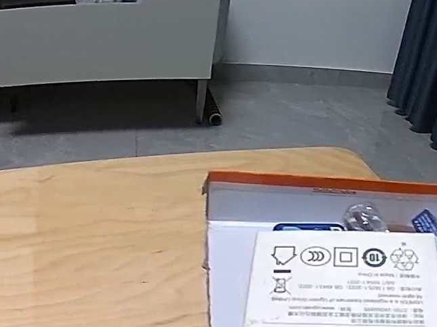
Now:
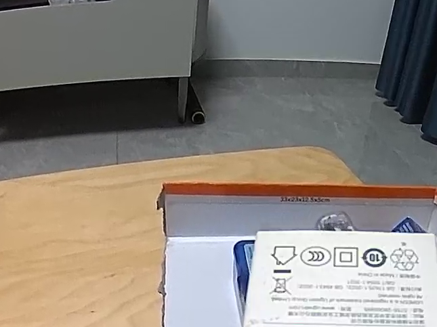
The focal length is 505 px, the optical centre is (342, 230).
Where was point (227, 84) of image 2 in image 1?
[243, 88]
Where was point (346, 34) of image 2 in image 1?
[360, 43]
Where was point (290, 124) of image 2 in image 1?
[305, 128]
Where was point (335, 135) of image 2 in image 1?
[348, 140]
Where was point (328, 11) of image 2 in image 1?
[344, 20]
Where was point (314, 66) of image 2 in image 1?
[328, 73]
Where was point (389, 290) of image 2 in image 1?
moved
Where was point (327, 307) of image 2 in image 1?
moved
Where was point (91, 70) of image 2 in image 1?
[115, 69]
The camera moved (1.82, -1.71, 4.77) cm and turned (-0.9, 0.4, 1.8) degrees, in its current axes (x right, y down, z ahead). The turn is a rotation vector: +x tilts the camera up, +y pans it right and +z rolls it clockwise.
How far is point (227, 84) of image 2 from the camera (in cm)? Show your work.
In image 1: (243, 88)
Lens distortion: too large to triangulate
Depth by eye ≈ 168.7 cm
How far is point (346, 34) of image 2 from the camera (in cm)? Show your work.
In image 1: (360, 43)
Lens distortion: too large to triangulate
Depth by eye ≈ 180.5 cm
